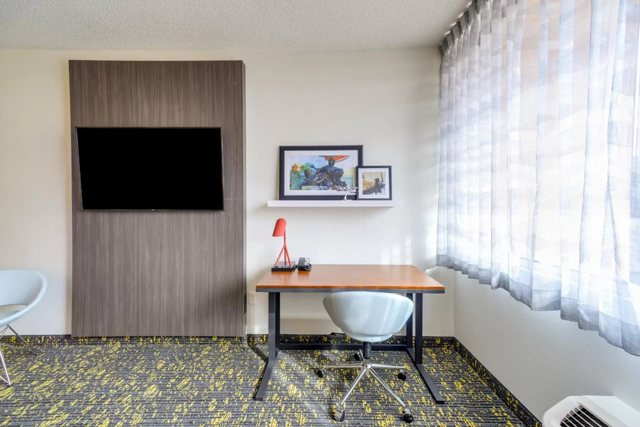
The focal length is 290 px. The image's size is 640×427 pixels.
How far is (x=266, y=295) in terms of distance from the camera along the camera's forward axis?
2.75 metres

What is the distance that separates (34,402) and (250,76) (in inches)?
116

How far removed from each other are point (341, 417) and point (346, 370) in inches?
21.8

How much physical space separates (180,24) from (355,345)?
3.08 m

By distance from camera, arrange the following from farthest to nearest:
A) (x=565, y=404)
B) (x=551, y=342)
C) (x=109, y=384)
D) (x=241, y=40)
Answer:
1. (x=241, y=40)
2. (x=109, y=384)
3. (x=551, y=342)
4. (x=565, y=404)

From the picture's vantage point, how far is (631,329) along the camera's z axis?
1.04m

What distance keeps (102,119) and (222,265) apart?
1.74 m

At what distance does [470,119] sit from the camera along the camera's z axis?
2.14 metres

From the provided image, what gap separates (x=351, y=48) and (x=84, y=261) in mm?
3188

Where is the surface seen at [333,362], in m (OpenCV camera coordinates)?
(0.11, 1.24, 2.39)

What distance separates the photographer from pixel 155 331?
2668mm

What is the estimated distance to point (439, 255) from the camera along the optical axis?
2561 millimetres

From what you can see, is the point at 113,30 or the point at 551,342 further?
the point at 113,30

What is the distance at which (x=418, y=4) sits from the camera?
2.12m

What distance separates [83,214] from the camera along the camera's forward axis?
2.66 meters

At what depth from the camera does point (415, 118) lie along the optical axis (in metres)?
2.70

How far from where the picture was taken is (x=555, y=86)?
1382 millimetres

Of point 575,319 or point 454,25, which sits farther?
point 454,25

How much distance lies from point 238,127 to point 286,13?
3.29 feet

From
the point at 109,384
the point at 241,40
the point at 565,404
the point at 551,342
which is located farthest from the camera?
the point at 241,40

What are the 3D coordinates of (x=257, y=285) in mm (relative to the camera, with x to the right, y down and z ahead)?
(-439, 509, 2018)

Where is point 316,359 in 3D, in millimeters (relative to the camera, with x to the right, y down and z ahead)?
(-34, 1241, 2443)

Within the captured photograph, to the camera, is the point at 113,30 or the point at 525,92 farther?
the point at 113,30
